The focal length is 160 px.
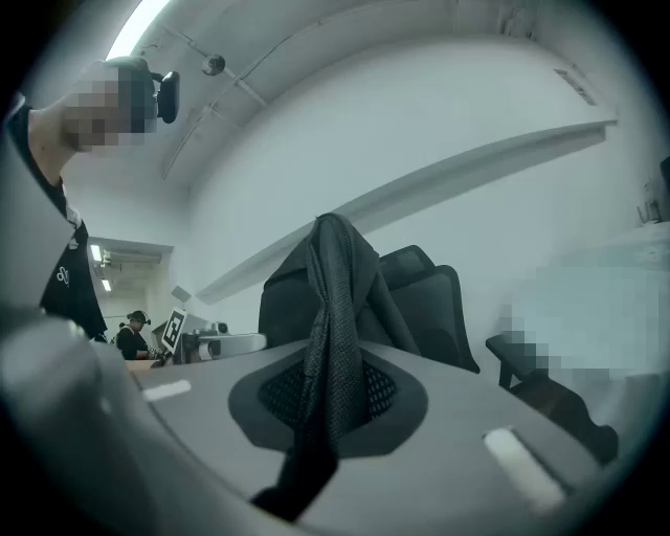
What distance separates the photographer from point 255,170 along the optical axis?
1152 millimetres

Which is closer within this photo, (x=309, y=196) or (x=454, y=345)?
(x=454, y=345)

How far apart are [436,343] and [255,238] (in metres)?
1.279

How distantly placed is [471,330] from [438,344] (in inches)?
10.24

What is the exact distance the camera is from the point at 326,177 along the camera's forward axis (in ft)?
2.839

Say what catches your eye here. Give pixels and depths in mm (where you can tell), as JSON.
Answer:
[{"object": "chair", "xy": [434, 304], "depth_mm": 667}, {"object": "bag", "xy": [335, 268]}]

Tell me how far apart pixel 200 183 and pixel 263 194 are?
1.608 metres

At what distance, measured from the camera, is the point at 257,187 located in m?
1.121

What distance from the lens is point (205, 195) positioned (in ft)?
5.118

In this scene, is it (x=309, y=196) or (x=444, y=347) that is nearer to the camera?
(x=444, y=347)

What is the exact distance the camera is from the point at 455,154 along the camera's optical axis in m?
0.580

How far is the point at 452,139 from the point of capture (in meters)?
0.582

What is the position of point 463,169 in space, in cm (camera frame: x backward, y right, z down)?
(-67.7, 73.0, -54.7)

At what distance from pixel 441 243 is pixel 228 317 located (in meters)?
1.993

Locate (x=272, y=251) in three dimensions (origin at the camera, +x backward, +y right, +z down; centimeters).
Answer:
(-113.3, -47.0, -9.6)

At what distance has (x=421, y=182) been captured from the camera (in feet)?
2.535

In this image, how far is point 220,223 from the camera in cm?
133.2

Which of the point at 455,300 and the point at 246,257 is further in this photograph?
the point at 246,257
